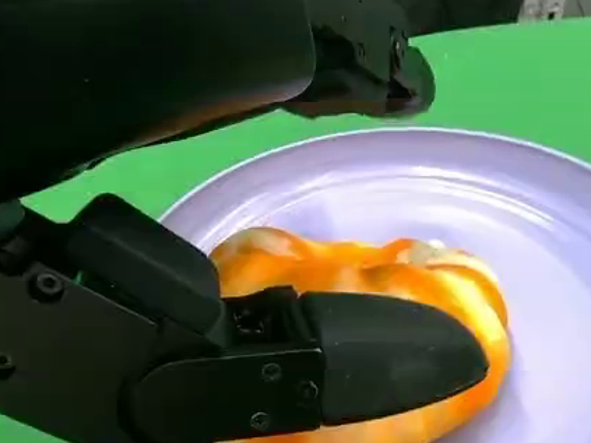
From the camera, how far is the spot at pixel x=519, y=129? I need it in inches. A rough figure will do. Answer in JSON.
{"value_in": 13}
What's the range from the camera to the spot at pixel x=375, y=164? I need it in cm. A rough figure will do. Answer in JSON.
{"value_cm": 27}
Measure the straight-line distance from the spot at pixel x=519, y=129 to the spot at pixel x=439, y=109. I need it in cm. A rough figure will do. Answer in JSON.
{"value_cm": 5}
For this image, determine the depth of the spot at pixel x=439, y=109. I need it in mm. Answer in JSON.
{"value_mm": 352}
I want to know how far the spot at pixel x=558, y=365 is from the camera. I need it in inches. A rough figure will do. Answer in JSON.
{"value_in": 7}
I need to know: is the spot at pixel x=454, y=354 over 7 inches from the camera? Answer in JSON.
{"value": false}
